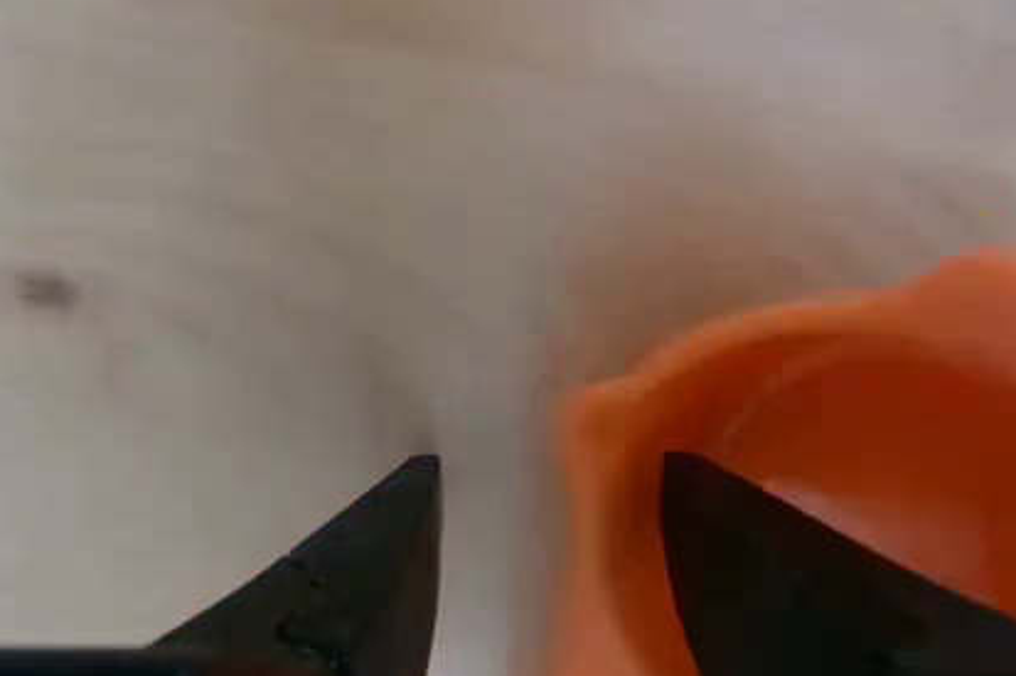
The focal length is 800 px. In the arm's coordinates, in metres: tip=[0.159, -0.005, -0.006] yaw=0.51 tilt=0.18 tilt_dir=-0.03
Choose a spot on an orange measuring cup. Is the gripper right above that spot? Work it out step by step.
Orange measuring cup: at (928, 406)
Going straight down, the gripper lands at: (543, 471)
Offset right in the picture ≈ 0.058 m
Offset up in the picture ≈ 0.007 m
Picture right, in the arm's axes = (cos(yaw), sin(yaw)) = (cos(0.51), sin(0.51)) = (0.873, 0.488)
Picture up, in the arm's axes = (-sin(yaw), cos(yaw)) = (-0.488, 0.873)
Move = offset right × picture right + offset up × picture up = 0.058 × (0.873, 0.488) + 0.007 × (-0.488, 0.873) = (0.047, 0.034) m
Target = tip + move = (0.159, -0.005) + (0.047, 0.034) = (0.206, 0.029) m
Distance to move = √(0.047² + 0.034²) = 0.058 m
Lined up (within 0.02 m)? 0.058 ≥ 0.02, so no
